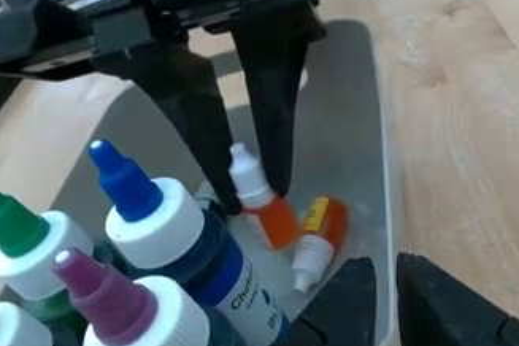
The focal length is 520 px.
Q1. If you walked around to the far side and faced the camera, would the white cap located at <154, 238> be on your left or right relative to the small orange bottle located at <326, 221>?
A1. right

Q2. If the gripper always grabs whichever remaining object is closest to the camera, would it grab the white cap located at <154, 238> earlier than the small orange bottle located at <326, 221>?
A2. yes

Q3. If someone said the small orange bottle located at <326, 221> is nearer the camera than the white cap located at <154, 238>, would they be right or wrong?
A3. wrong

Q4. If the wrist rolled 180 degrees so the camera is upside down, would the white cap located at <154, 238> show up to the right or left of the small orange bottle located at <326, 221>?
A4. right

